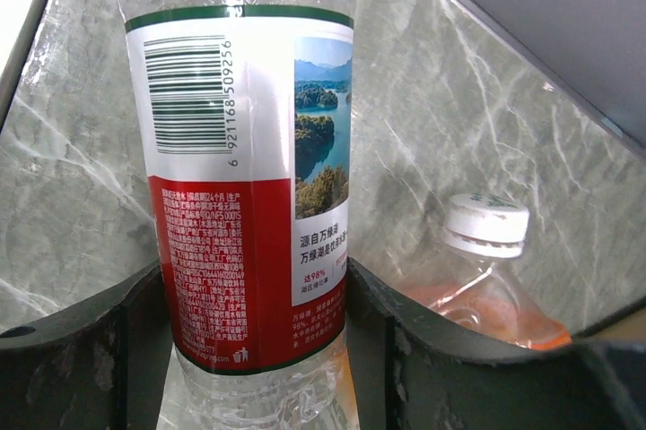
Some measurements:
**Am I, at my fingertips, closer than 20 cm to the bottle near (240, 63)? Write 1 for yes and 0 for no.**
1

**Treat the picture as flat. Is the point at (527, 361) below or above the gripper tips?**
below

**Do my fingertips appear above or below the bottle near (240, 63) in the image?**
below

